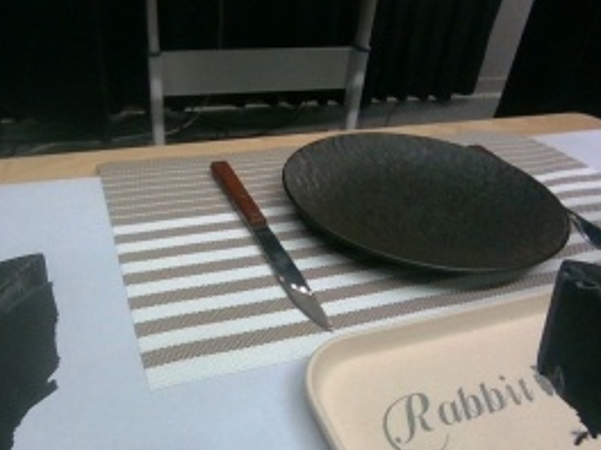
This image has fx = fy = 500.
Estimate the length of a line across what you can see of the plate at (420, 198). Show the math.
Actual size ≈ 20.2 cm
Edges: (282, 174), (568, 231)
Apparent size = √((568 − 282)² + (231 − 174)²) = 292 px
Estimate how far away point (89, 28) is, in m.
1.46
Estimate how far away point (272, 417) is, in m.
0.23
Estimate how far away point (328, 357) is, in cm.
25.0
